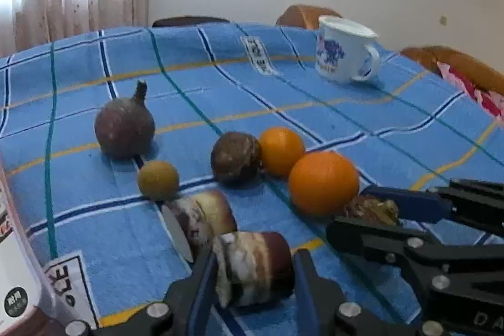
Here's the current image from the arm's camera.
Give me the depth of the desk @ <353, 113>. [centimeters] The depth is 32.0 centimeters.
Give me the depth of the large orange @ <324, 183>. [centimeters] The depth is 16.2 centimeters.
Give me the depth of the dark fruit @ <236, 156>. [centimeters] The depth is 18.6 centimeters.
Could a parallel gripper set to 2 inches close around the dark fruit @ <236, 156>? yes
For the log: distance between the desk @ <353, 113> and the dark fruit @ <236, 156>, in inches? About 8.0 inches apart.
